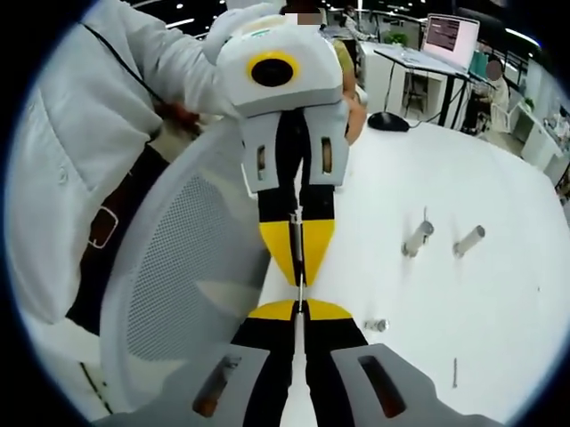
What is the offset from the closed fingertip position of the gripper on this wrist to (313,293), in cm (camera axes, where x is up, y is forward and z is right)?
(-3.6, 10.1, 2.1)

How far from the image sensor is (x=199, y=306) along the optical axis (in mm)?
202

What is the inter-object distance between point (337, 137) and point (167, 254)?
21.6 centimetres

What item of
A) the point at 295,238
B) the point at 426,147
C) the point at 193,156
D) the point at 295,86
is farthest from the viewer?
the point at 426,147

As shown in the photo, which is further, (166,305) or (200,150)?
(200,150)

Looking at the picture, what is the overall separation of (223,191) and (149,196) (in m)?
0.108

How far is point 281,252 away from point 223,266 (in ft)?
0.536

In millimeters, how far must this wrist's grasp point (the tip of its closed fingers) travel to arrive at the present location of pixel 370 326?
128

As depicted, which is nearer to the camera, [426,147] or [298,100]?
[298,100]

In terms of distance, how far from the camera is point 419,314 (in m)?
0.179

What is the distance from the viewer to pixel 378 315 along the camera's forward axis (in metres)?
0.194

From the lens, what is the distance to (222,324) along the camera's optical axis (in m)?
0.220

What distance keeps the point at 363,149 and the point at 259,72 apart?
33.2 centimetres

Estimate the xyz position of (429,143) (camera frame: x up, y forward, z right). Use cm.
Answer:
(17.8, 34.5, 33.0)

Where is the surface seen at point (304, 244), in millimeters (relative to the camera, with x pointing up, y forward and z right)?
(-17, 119, 7)

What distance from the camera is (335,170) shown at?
0.377 ft

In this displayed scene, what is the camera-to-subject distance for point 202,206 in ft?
0.749

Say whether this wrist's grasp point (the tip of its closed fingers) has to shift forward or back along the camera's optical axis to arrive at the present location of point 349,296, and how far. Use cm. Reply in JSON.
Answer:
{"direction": "forward", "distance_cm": 9.0}

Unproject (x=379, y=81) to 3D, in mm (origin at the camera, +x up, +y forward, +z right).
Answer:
(1310, 1330, 832)

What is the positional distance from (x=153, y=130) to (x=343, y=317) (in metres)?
0.294

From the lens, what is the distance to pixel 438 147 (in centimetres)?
33.5

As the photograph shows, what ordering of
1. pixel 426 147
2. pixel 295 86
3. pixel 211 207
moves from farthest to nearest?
1. pixel 426 147
2. pixel 211 207
3. pixel 295 86

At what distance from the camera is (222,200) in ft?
0.829

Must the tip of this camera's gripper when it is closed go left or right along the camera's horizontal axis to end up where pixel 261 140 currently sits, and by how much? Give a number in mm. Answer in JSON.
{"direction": "left", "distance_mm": 28}

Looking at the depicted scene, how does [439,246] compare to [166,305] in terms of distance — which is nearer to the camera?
[166,305]

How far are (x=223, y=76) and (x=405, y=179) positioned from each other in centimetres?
33.0

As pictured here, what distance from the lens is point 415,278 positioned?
207mm
